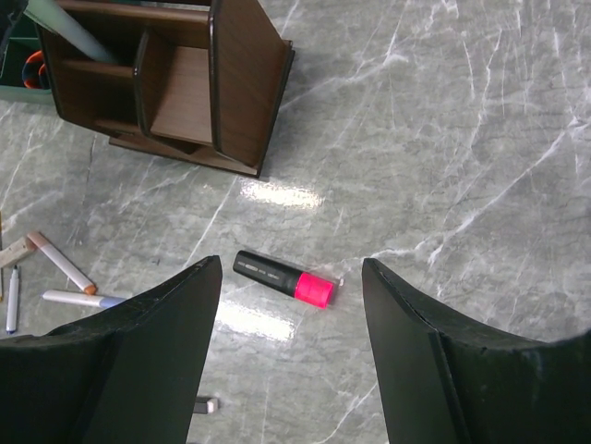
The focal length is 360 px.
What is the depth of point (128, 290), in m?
0.43
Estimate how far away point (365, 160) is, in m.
0.36
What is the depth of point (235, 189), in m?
0.40
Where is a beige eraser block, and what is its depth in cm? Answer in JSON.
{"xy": [23, 247], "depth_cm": 46.3}
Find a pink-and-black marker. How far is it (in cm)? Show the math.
Pixel: (294, 282)
Opposite edges: (236, 259), (330, 297)
Size in the image = √((330 − 236)² + (297 − 259)²) = 101 px
True size ≈ 10.5 cm
Distance from the camera = focal length × true size / size in the image = 360 × 10.5 / 101 = 37.4 cm
